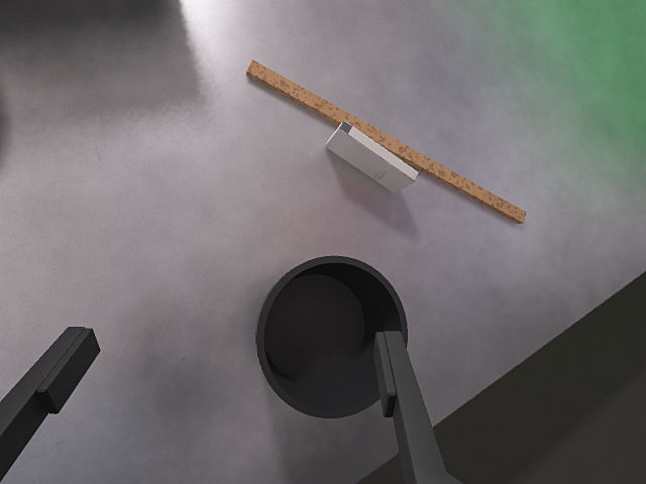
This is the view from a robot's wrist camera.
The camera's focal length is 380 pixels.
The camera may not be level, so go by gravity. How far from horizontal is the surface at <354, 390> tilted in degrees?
84
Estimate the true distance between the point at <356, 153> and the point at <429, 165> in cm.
5.6
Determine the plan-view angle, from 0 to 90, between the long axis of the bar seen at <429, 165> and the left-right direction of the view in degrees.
23
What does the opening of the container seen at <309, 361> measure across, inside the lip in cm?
6.7
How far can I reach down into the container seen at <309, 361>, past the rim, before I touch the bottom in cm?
3.6
